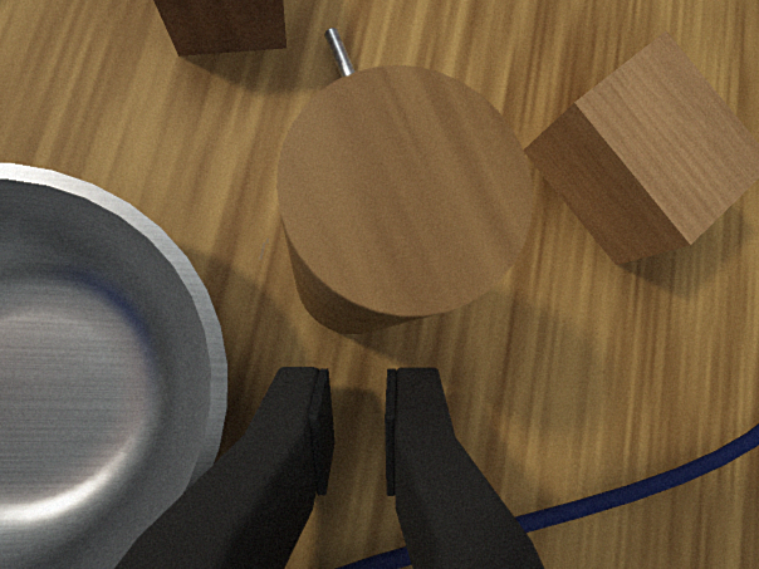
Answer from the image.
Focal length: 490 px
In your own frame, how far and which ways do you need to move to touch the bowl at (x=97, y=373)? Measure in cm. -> 5.8 cm to the left, 0.8 cm up and 0.1 cm forward
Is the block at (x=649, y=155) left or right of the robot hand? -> right
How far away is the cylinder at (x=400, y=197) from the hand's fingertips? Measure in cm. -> about 6.8 cm
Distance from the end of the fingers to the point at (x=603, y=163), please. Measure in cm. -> about 8.2 cm
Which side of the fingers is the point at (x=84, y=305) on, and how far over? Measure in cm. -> 6.2 cm to the left
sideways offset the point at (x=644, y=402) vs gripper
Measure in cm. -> 7.7 cm to the right
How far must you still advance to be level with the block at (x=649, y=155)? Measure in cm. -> about 3.0 cm
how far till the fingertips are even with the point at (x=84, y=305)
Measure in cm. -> about 0.9 cm
